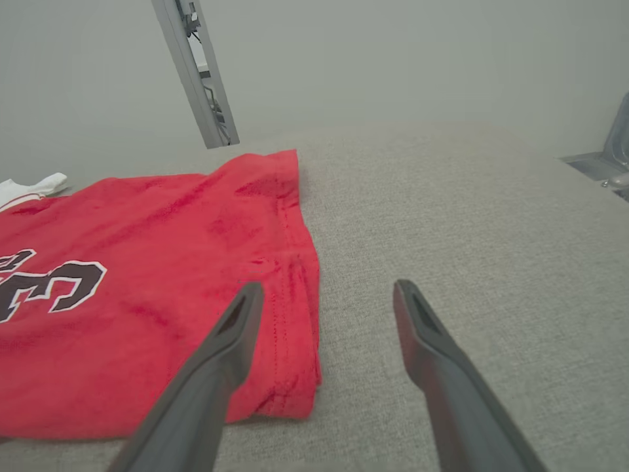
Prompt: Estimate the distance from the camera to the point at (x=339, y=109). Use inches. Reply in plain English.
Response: The point at (x=339, y=109) lies at roughly 27.6 inches from the camera.

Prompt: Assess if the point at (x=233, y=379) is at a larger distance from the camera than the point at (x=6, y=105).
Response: Nope

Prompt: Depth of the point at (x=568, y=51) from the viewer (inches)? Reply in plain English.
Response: Looking through the camera, the point at (x=568, y=51) is about 27.0 inches away.

